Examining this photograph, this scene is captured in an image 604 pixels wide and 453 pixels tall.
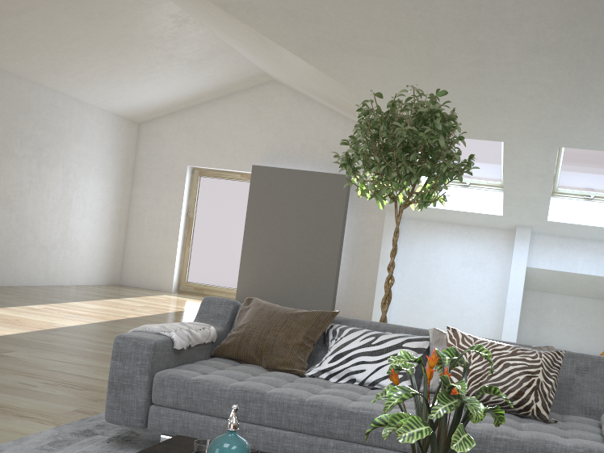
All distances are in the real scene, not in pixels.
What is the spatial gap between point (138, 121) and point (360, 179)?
9.23 m

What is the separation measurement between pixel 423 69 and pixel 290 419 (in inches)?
194

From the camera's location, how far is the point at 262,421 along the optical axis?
298cm

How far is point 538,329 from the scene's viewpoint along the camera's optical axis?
10.4 metres

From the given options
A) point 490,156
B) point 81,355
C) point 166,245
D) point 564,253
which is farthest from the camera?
point 166,245

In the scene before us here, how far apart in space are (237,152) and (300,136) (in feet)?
3.65

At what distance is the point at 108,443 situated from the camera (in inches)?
132

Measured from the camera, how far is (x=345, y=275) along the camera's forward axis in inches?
448

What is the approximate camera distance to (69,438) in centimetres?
337

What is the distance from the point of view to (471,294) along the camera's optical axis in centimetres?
991

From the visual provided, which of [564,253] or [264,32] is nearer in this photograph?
[264,32]

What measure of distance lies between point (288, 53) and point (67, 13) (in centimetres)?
275

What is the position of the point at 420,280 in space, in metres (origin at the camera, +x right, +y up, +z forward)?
(1.70, -0.77, 10.17)

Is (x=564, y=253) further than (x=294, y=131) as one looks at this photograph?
No

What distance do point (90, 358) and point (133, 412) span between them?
8.16 ft

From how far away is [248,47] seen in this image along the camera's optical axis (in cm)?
920

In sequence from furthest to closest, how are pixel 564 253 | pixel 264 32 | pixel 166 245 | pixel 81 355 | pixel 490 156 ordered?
pixel 166 245
pixel 564 253
pixel 490 156
pixel 264 32
pixel 81 355

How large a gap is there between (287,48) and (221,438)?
592cm

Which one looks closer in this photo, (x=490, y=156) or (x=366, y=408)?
(x=366, y=408)

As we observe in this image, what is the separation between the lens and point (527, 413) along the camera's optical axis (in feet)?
9.75

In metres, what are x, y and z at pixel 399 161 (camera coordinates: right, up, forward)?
(0.55, 0.36, 4.02)

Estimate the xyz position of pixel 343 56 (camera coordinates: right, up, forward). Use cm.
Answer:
(42, 168, 726)

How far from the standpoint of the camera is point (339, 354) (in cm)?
340
